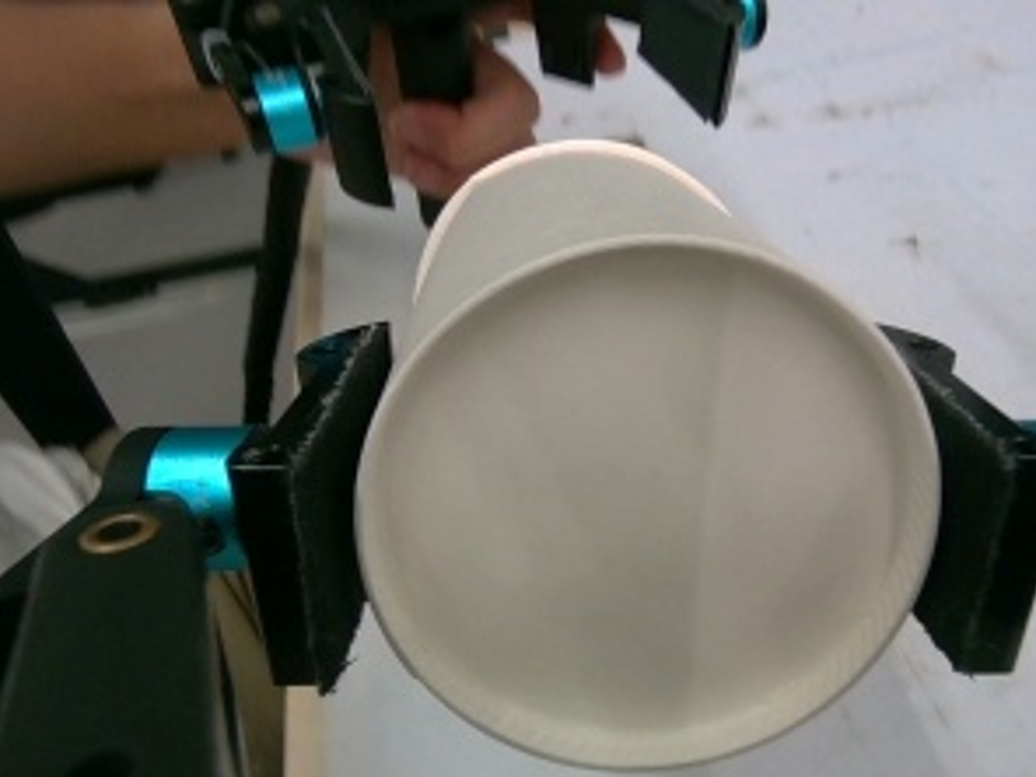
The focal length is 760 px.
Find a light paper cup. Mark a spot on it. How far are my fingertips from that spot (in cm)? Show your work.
Where the fingertips would meet: at (615, 463), depth ≈ 11.2 cm
Light paper cup: at (645, 491), depth ≈ 7.5 cm
Forward = object depth − fingertip depth = 7.5 − 11.2 = -3.7 cm
Right of the fingertips ≈ 0.0 cm
Down from the fingertips ≈ 0.1 cm
Straight-line distance = √(forward² + right² + down²) = √((-3.7)² + 0.0² + 0.1²) = 3.7 cm
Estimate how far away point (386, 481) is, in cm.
7.8
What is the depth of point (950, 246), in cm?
32.0
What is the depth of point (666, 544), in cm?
7.7
